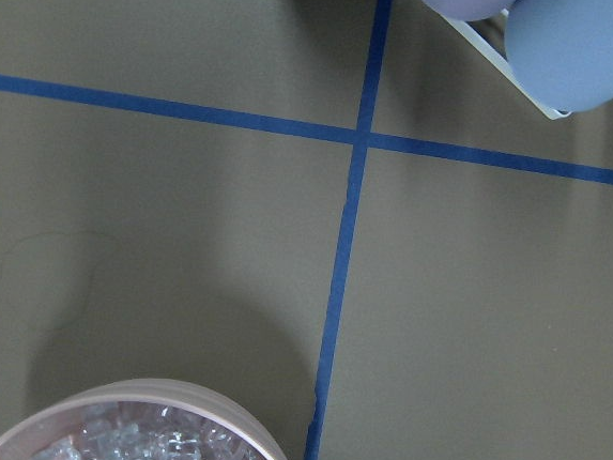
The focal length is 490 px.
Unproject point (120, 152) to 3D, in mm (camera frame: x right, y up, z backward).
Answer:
(-124, 52, -332)

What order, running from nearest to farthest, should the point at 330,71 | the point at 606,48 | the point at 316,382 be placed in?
the point at 606,48 → the point at 330,71 → the point at 316,382

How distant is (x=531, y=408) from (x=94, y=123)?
36.7cm

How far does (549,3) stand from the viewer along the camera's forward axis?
23.8cm

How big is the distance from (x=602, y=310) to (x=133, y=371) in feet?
1.11

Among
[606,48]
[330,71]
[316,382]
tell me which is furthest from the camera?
[316,382]

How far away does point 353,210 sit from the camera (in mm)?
341

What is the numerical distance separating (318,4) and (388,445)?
31.2 cm

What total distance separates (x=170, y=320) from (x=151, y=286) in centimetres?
2.7

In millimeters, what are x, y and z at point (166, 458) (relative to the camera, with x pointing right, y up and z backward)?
(-90, -147, -318)

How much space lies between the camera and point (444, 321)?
35.2cm

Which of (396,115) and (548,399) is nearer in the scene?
(396,115)

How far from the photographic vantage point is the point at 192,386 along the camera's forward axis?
291 millimetres

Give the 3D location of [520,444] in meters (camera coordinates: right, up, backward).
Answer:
(0.159, -0.159, -0.364)

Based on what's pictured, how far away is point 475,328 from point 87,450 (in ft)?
0.90

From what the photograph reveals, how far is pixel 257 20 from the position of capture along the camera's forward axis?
325mm

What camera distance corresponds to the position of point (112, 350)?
347 mm

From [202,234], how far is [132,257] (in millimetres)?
51

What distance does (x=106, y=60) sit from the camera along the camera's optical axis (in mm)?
325

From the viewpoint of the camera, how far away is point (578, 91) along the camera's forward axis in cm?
25.4

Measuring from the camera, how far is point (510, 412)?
361 millimetres

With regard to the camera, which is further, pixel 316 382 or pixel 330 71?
pixel 316 382

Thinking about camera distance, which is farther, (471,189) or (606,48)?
(471,189)
